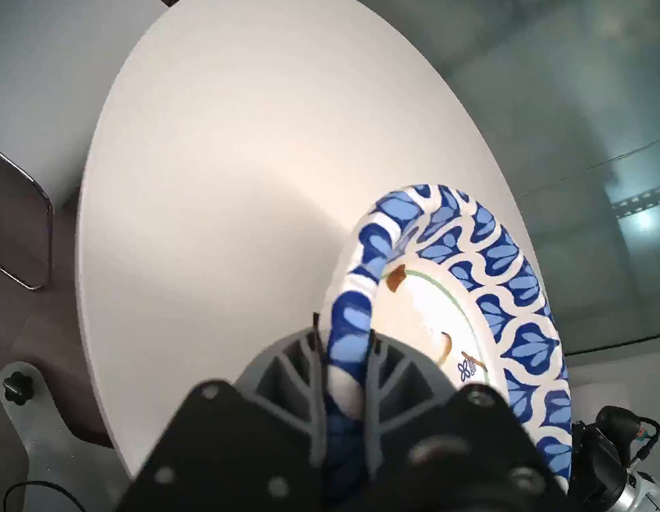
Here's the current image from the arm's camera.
From the camera's viewpoint, the closer of the spot at (x=66, y=262) and the spot at (x=601, y=196) is the spot at (x=66, y=262).
From the camera's viewpoint, the closer of the spot at (x=603, y=310) and the spot at (x=626, y=482) is the spot at (x=626, y=482).
Seen from the camera, the spot at (x=63, y=141) lies at a depth of 399 mm.
In camera coordinates, the spot at (x=70, y=179) has a depth of 416 mm.
The distance separating the spot at (x=601, y=196) and the spot at (x=63, y=141) is roughly 1285 mm.
The spot at (x=316, y=34) has a depth from the camera of 364 mm.
